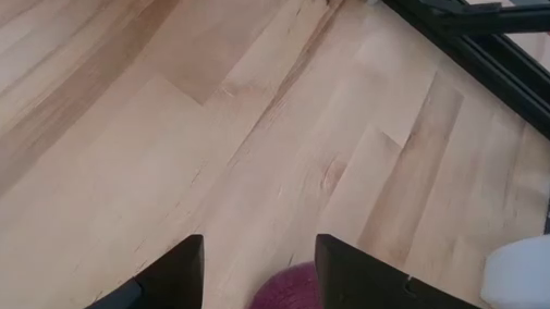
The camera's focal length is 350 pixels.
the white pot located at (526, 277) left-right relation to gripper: right
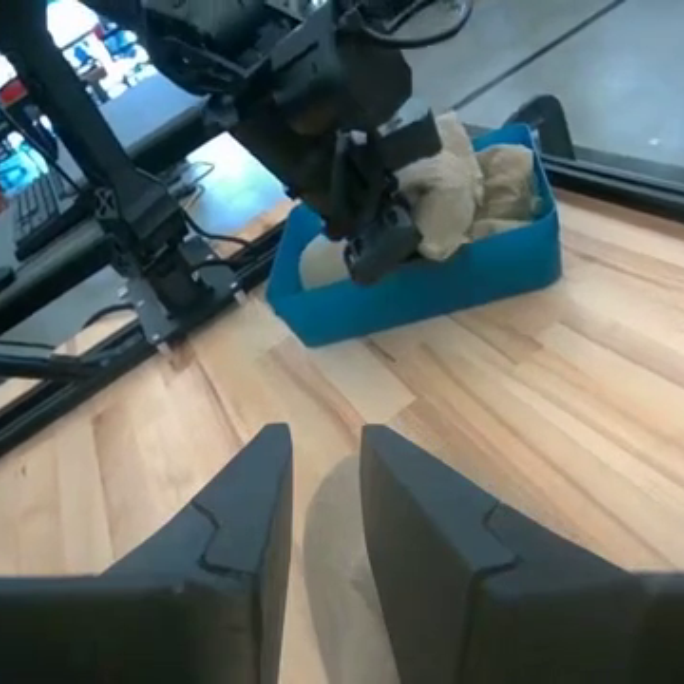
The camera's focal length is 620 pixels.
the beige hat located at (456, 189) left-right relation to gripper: right
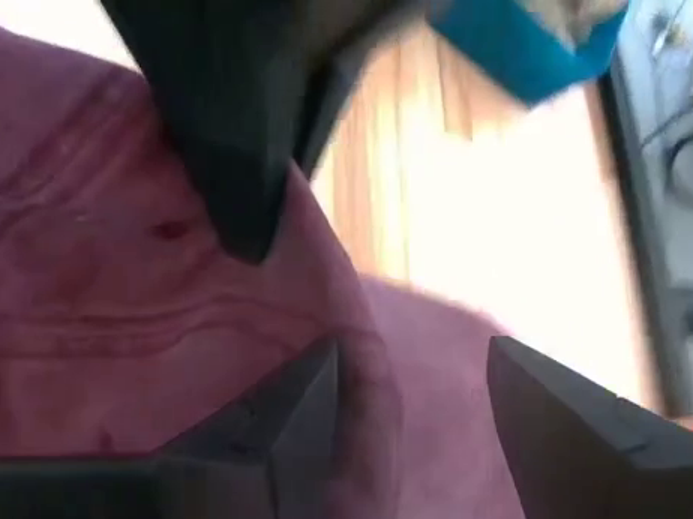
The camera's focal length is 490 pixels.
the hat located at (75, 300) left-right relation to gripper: left
